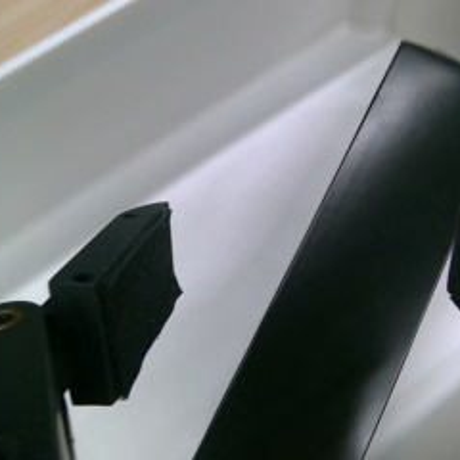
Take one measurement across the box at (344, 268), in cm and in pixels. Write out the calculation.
True span ≈ 4.8 cm
Edge pixels: (299, 245), (424, 308)
Span in the image = sqrt((424 - 299)^2 + (308 - 245)^2) = 140 px
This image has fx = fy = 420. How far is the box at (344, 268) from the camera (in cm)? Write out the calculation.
Depth = focal length * true span / span in the image = 420 * 4.8 / 140 = 14.4 cm
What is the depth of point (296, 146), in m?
0.215
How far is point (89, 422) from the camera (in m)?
0.185
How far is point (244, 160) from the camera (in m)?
0.214
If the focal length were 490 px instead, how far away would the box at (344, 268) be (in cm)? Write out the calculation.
Depth = focal length * true span / span in the image = 490 * 4.8 / 140 = 16.8 cm
